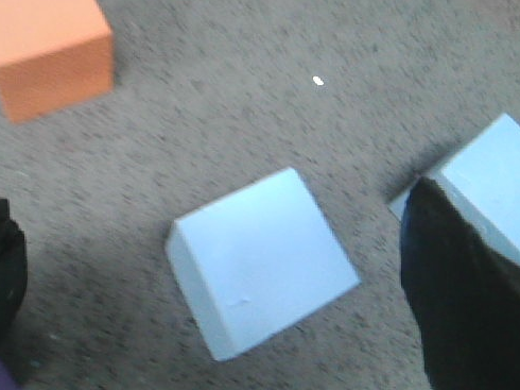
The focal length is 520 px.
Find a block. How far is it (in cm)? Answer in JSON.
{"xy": [258, 258], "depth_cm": 22.1}
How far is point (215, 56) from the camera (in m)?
0.337
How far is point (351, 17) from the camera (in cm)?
37.4
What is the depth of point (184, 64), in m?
0.331
